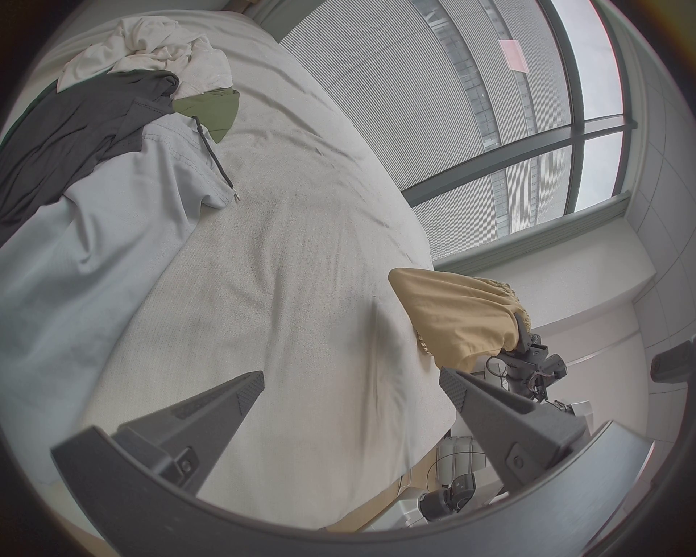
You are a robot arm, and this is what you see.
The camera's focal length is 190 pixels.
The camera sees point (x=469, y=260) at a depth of 67 inches.
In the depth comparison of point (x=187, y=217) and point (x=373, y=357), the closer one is point (x=187, y=217).
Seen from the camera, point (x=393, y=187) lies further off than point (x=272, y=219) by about 31 inches.
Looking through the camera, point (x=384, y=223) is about 25 inches away.
